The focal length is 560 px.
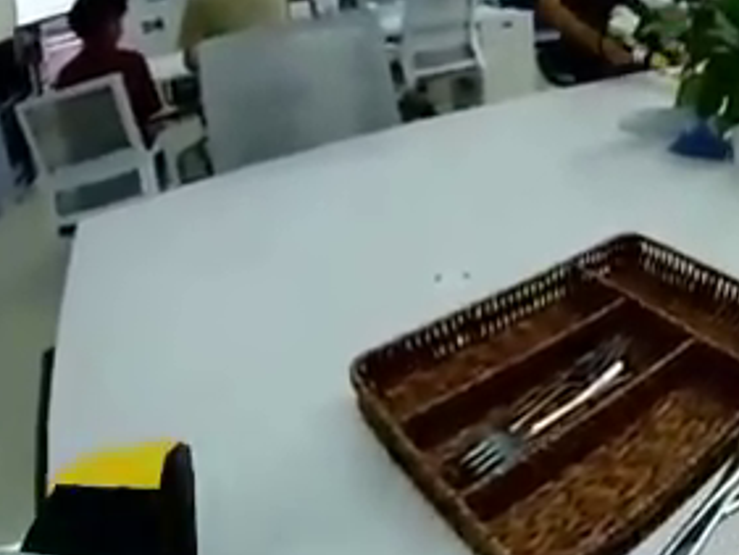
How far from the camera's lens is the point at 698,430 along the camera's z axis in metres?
0.381

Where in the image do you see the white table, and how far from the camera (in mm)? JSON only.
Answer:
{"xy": [269, 295], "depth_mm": 672}

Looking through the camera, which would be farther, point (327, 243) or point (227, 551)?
point (327, 243)

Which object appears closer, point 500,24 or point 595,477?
point 595,477

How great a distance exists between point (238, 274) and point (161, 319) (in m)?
0.123

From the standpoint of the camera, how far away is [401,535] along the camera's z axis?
0.377 m

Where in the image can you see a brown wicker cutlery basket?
(587, 401)

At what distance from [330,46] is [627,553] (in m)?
1.154

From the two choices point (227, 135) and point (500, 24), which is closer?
point (227, 135)

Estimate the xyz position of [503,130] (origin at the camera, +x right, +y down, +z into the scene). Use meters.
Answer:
(0.267, -0.295, 1.066)

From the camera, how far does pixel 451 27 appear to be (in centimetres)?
250.7

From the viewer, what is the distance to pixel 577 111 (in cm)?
113.1

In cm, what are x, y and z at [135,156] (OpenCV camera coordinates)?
(-84.1, -38.1, 180.9)

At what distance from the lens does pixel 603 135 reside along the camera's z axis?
0.972 meters

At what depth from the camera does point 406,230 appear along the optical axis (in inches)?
30.06

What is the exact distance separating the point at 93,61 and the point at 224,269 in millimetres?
1496

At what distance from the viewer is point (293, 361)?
1.844ft

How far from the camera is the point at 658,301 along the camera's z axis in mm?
527

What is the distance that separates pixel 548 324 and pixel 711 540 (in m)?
0.275
